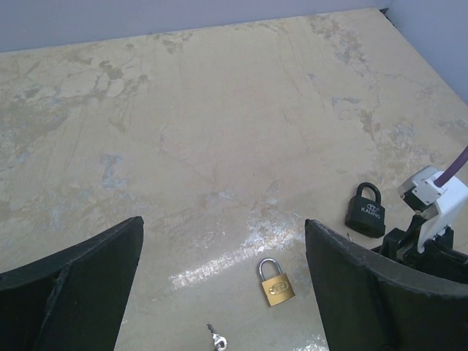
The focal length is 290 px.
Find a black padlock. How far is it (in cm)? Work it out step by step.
Position in the image: (365, 210)
Endpoints: (347, 210), (385, 210)
Apparent span = 385 - 347 = 38 px
Actual span: about 6.1 cm
Depth = focal length * actual span / apparent span = 290 * 6.1 / 38 = 46.6 cm
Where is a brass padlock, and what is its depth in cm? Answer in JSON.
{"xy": [276, 281], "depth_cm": 36.9}
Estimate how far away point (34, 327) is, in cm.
6.8
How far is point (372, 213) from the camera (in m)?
0.43
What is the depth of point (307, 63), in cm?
59.6
